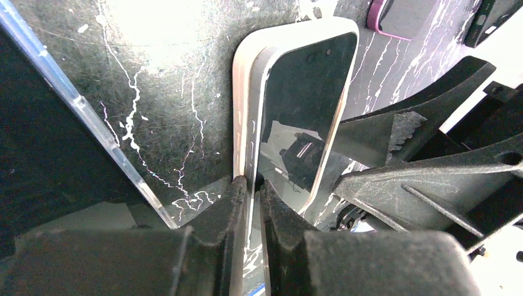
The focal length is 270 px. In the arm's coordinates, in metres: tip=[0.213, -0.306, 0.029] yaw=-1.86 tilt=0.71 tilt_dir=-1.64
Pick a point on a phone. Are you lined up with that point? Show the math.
Phone: pixel (289, 98)
Spot straight below the gripper: (236, 168)
Gap right in the image: about 0.017 m
Gap up in the image: about 0.050 m
Image right, in the arm's axes = (cos(yaw), sin(yaw)) = (cos(-1.86), sin(-1.86)) = (-0.285, -0.958)
Image up, in the arm's axes = (-sin(yaw), cos(yaw)) = (0.958, -0.285)
Move = gap right * image right + gap up * image up = 0.017 * (-0.285, -0.958) + 0.050 * (0.958, -0.285) = (0.043, -0.031) m
Target = tip + move = (0.213, -0.306) + (0.043, -0.031) = (0.256, -0.337) m
Distance to move = sqrt(0.043^2 + (-0.031)^2) = 0.053 m
Lined up (within 0.02 m)? 0.053 >= 0.02, so no
